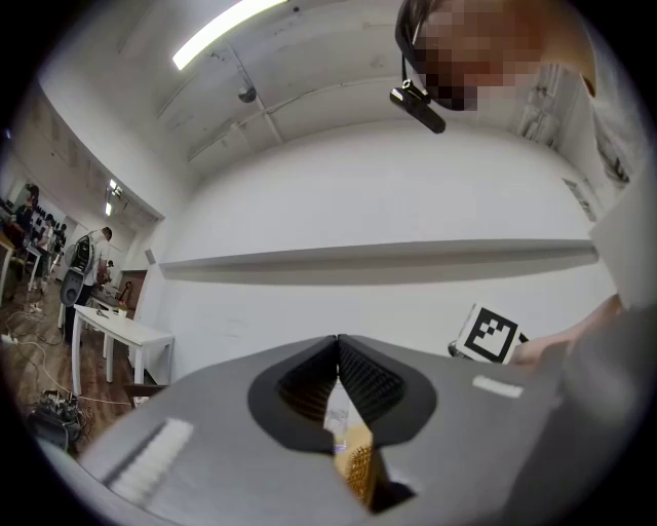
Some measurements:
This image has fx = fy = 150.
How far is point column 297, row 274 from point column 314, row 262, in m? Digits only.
0.131
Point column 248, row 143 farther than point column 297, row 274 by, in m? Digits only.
0.622
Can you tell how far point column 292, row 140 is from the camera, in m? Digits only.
1.544
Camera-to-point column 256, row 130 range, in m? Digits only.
1.410
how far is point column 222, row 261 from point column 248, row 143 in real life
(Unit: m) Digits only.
1.613
